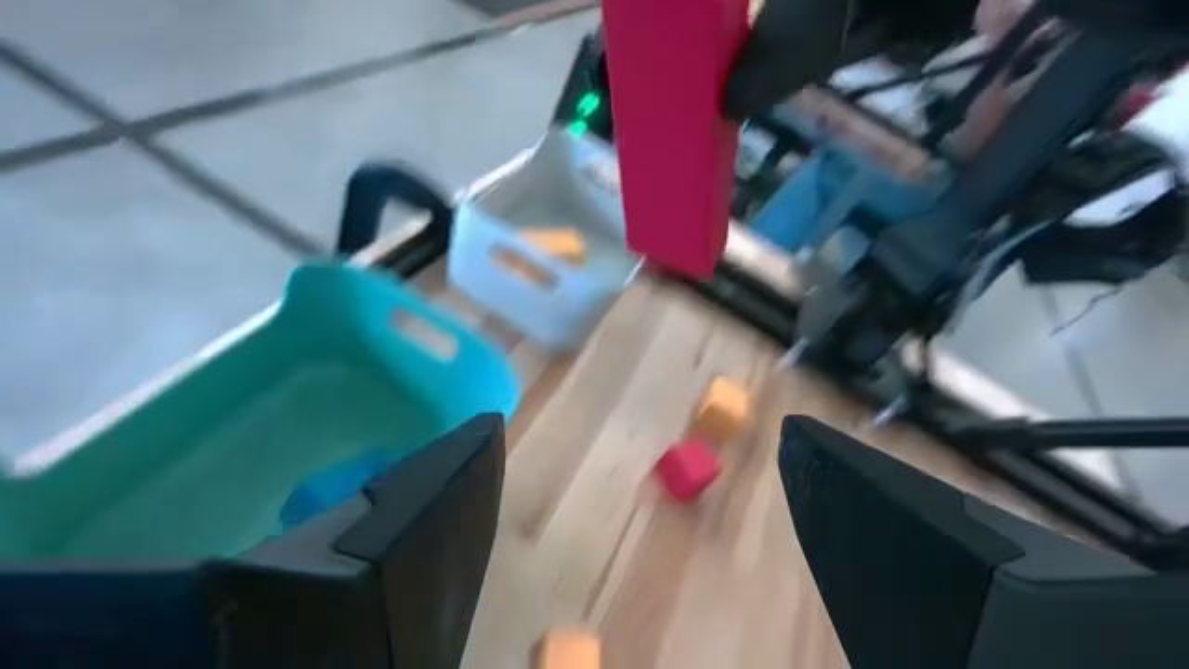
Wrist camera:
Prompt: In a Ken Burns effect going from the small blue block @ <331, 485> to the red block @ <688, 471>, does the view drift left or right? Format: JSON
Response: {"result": "right"}

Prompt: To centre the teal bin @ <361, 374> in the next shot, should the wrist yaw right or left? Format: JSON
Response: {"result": "left"}

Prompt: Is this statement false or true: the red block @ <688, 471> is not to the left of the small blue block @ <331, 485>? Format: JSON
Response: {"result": "true"}

